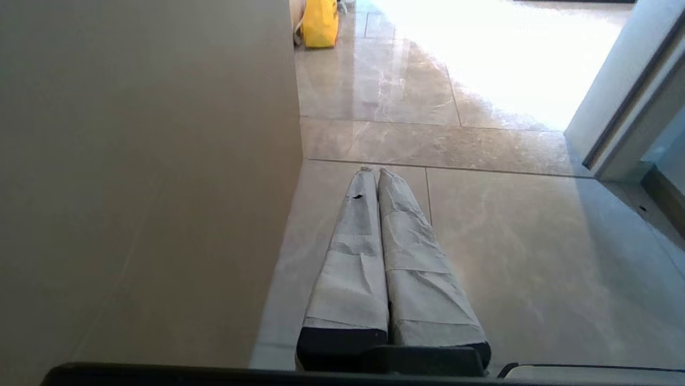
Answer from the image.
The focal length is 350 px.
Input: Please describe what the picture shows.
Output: The picture shows a gripper with two pale, wrapped fingers above a glossy tiled floor, with a plain brownish-grey surface on the left, a yellow item further ahead and bright light falling across the floor.
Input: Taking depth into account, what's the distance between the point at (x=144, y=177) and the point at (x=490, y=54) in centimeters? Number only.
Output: 186.0
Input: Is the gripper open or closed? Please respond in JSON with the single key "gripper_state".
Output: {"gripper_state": "closed"}
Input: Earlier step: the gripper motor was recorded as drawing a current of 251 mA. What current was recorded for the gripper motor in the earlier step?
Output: The recorded gripper motor current was 251 mA.
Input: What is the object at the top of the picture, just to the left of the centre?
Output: It is a bright yellow item, possibly a bag, resting on the floor.
